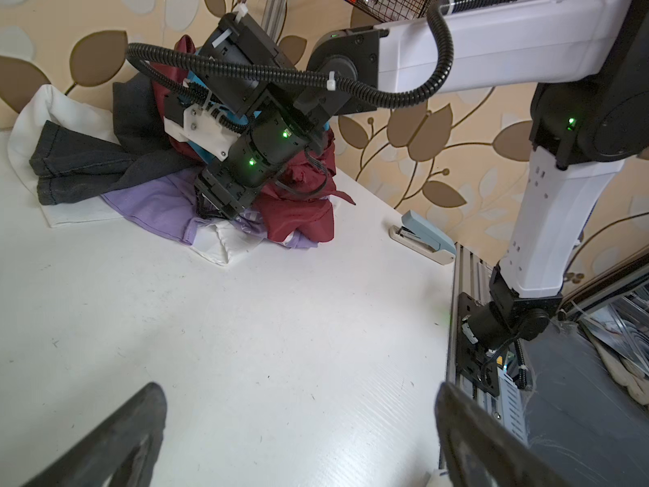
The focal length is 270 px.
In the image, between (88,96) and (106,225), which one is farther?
(88,96)

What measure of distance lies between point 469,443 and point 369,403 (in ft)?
0.95

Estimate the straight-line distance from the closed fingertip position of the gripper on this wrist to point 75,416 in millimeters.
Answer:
240

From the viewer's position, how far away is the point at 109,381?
231mm

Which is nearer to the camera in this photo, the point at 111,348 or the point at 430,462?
the point at 111,348

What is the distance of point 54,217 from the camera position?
29.9 centimetres

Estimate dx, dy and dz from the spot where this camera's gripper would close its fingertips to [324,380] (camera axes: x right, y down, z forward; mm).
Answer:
(8, 104, 237)

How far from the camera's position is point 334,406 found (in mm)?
316

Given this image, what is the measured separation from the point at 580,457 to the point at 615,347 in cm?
45.2

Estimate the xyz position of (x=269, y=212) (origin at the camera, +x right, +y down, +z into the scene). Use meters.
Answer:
(-0.089, -0.046, 0.427)

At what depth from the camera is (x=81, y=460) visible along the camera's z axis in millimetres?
58

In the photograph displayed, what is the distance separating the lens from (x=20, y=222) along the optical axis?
0.28 meters

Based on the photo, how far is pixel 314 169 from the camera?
17.56 inches

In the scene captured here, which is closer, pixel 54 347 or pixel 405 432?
pixel 54 347

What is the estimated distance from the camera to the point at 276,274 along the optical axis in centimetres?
40.5

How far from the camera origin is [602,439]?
49.5cm

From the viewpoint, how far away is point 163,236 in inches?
13.93

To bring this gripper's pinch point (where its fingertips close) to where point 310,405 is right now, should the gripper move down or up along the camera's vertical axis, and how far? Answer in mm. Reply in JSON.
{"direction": "down", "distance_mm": 118}

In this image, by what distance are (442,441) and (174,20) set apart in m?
0.69

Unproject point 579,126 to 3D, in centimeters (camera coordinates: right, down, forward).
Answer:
(22.7, -9.8, 26.3)

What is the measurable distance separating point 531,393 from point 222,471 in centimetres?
50.8

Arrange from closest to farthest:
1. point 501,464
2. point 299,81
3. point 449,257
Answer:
1. point 501,464
2. point 299,81
3. point 449,257

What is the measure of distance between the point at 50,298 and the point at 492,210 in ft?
2.80

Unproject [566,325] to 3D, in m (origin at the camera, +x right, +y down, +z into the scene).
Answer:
(0.578, 0.183, 0.708)

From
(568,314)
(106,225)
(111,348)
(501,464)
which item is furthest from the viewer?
(568,314)

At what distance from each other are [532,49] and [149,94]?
0.45 m

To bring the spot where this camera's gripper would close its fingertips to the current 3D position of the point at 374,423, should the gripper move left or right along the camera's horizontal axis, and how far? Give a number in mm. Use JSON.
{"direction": "right", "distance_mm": 66}
